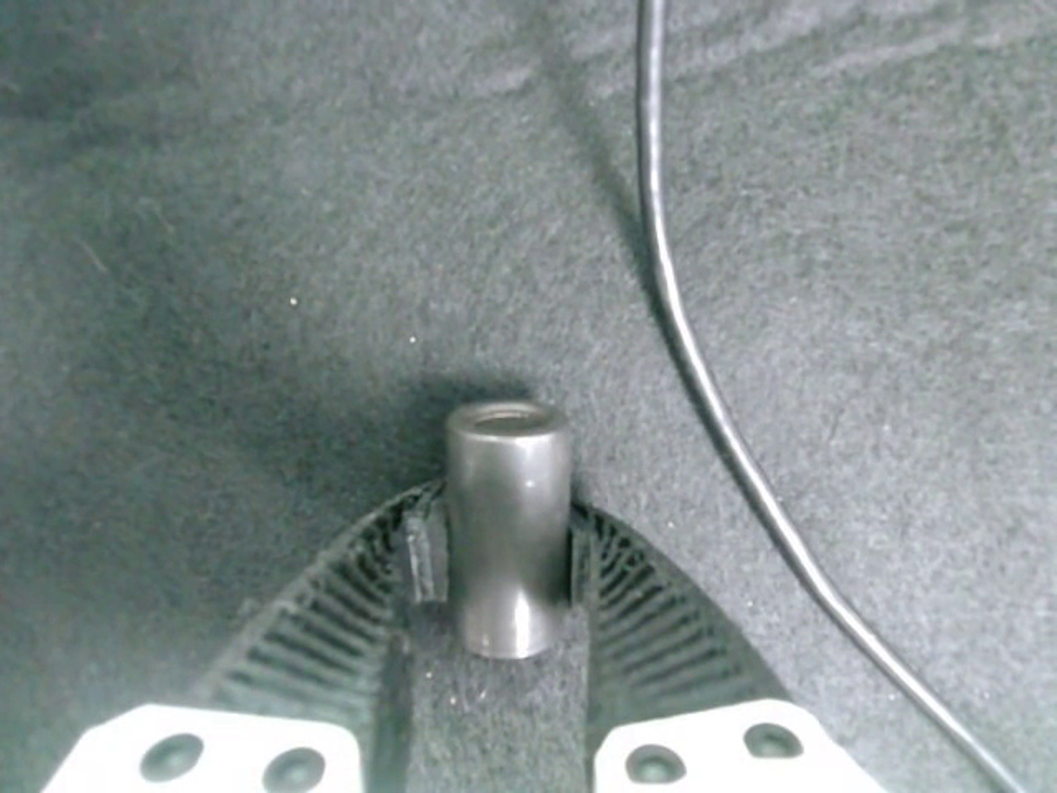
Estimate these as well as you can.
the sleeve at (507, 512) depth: 10.8 centimetres
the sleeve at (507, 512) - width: 1.8 centimetres
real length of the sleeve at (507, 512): 3.9 centimetres
